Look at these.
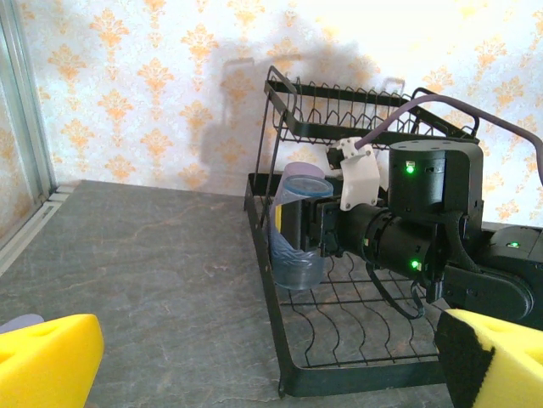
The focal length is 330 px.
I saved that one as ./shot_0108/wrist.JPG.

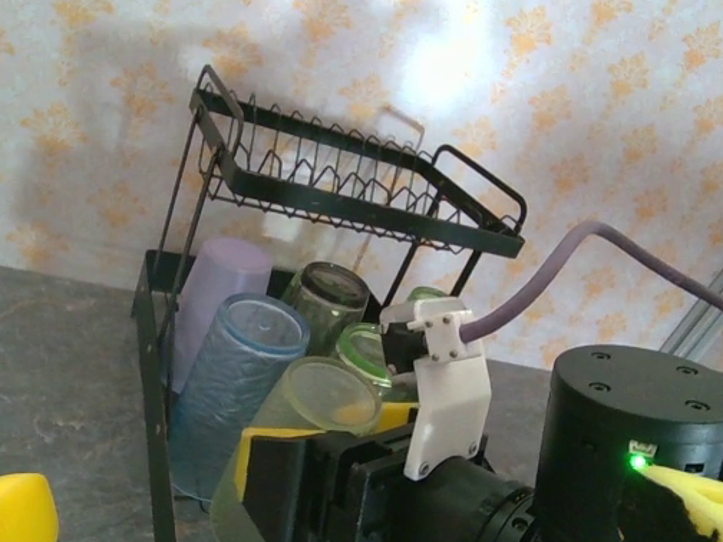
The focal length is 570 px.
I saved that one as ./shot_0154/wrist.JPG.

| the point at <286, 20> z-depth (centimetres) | 54.2 |
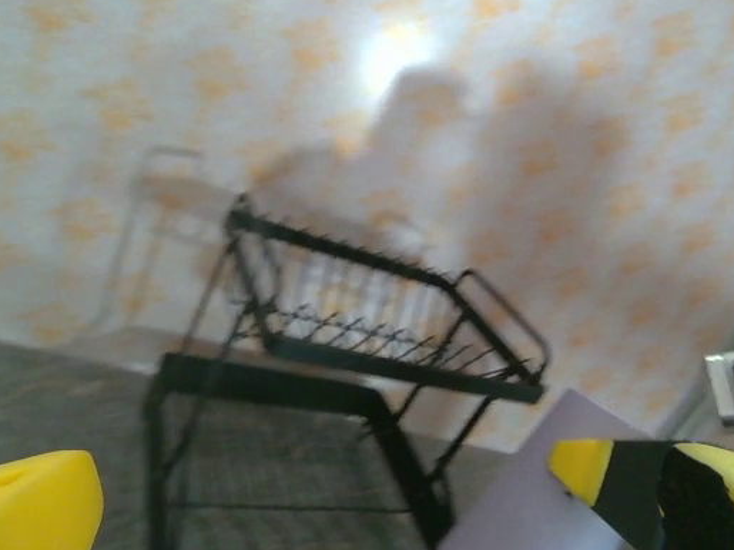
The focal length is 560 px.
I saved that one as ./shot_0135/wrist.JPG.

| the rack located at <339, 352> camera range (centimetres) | 38.8 |
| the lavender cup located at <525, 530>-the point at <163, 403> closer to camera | lavender cup located at <525, 530> |
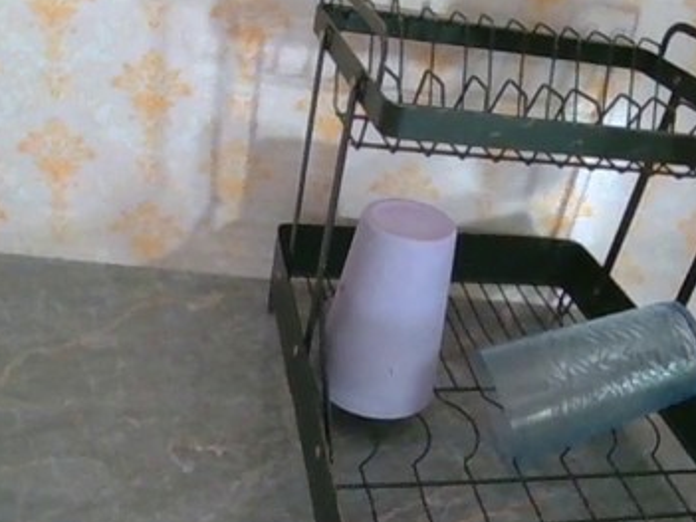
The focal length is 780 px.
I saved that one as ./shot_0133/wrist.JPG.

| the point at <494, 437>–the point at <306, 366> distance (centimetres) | 14.0 |
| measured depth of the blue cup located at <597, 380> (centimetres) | 49.3 |
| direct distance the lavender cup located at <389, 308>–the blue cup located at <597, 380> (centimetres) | 14.3 |
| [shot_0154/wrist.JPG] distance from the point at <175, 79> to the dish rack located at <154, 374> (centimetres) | 28.6 |
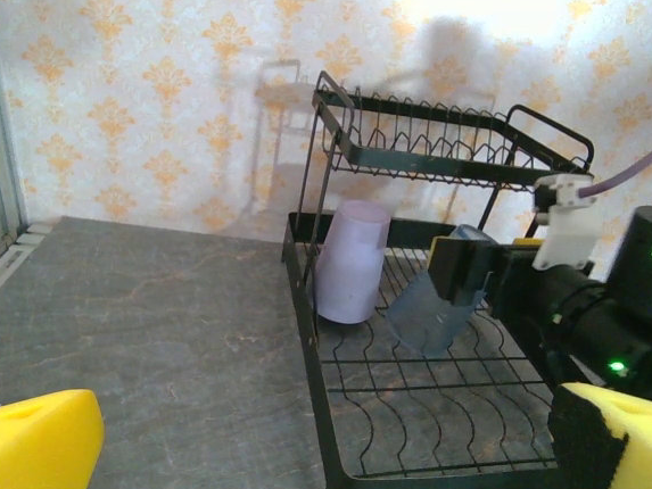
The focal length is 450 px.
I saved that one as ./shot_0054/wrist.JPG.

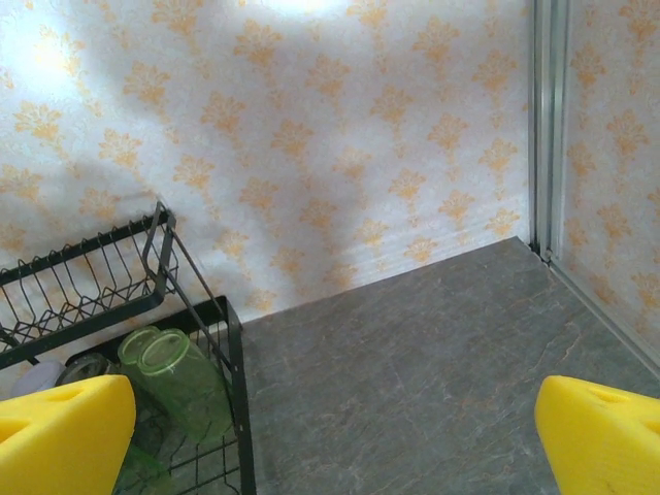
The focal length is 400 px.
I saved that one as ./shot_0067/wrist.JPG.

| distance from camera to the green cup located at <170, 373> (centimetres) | 44.8 |
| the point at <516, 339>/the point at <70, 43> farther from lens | point at <516, 339> |
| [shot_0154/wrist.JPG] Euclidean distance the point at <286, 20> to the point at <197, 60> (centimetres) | 9.3 |
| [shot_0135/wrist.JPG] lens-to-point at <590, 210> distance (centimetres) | 69.0 |
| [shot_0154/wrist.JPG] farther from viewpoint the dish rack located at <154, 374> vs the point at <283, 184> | dish rack located at <154, 374> |
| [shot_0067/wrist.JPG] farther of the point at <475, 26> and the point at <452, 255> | point at <452, 255> |
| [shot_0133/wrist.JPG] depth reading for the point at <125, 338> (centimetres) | 59.2 |
